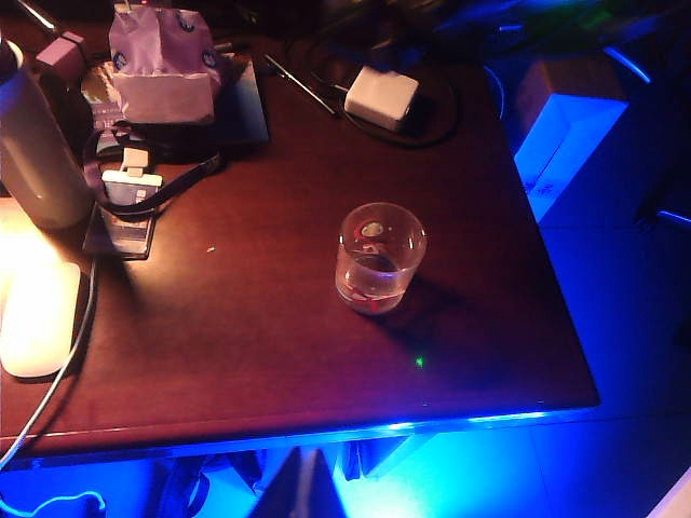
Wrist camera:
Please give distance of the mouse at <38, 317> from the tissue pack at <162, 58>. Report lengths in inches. The distance is about 11.3 in.
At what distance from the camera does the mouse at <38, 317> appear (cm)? The mouse at <38, 317> sits about 44.4 cm away.
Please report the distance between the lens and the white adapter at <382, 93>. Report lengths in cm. That's 62.8 cm.
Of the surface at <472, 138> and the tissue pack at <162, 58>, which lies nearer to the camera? The tissue pack at <162, 58> is closer.
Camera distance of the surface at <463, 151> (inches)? Close to 25.0 in.
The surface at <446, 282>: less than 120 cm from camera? yes
